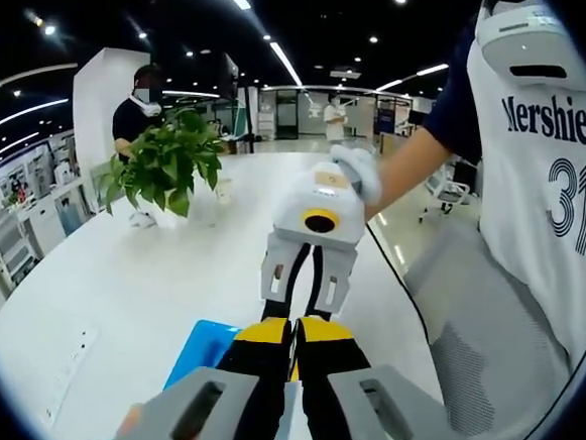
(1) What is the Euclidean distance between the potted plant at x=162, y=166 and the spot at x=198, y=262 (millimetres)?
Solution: 242
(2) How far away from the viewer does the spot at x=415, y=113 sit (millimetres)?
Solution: 3701
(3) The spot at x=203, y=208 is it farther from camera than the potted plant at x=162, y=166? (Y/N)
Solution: Y
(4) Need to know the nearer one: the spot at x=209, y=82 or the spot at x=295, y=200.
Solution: spot at x=295, y=200
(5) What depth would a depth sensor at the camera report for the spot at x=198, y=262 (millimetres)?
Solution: 450
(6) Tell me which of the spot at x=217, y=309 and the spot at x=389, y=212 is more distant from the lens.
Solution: spot at x=389, y=212
